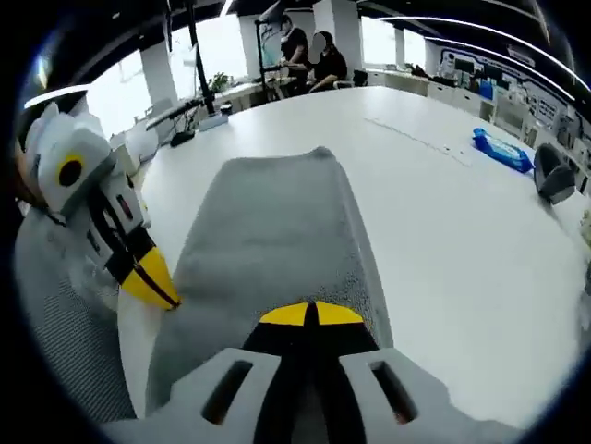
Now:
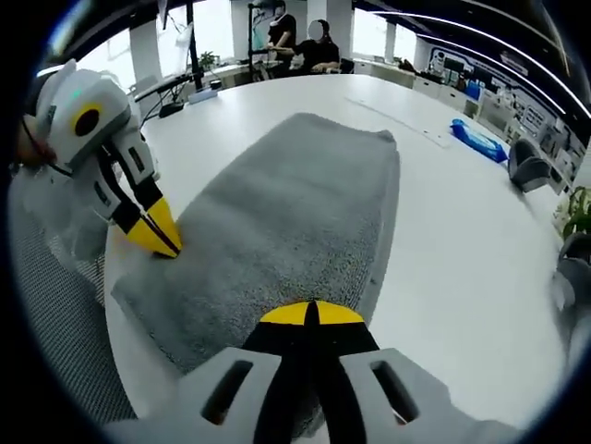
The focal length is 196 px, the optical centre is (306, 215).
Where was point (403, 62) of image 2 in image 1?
[415, 68]
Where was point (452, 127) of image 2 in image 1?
[475, 138]
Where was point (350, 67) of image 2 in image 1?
[363, 78]
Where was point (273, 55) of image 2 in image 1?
[286, 71]
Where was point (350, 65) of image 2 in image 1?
[363, 76]
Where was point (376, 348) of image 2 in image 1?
on the gripper
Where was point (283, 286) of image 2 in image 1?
hidden
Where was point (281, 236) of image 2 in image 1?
hidden
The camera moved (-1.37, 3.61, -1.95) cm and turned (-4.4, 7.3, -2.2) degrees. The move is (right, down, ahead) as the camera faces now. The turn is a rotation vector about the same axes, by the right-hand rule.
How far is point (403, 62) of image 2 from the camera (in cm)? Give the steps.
Match in image 1: (415, 68)
Lens distortion: too large to triangulate
Estimated depth ≈ 245.6 cm
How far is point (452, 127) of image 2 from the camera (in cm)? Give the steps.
Match in image 1: (475, 138)
Lens distortion: too large to triangulate
Estimated depth ≈ 35.2 cm
